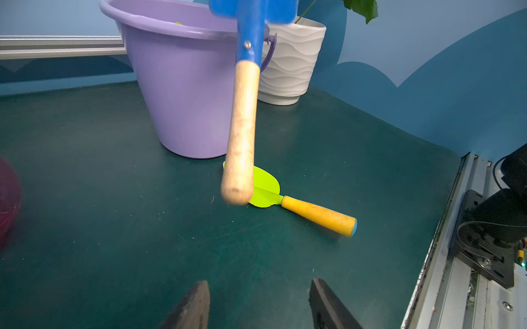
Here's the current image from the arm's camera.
Query: After a quarter turn to the right, which edge would the lilac bucket seen at [182, 57] be closer to, the bottom or top?
Result: top
Query: In the camera's view, which direction should the gripper travel to reach the lime-green trowel, left or right?
Result: right
Query: With the gripper at the image centre, which of its sides is less likely to bump the lilac bucket seen at [182, 57], left or right?
Result: right
